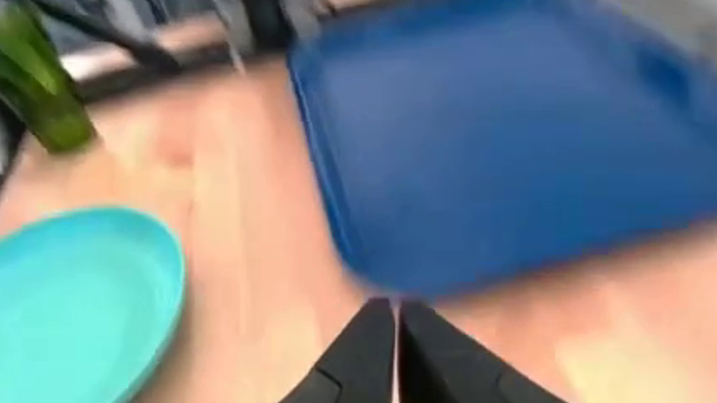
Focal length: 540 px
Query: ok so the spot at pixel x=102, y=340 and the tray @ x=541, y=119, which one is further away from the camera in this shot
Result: tray @ x=541, y=119
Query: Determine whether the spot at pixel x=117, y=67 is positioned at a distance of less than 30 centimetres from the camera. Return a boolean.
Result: False
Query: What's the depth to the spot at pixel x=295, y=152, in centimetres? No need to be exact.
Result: 55
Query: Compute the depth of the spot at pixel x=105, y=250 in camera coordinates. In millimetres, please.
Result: 470
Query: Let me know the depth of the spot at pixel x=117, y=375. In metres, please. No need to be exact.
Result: 0.37
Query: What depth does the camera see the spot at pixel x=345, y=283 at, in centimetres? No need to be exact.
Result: 40
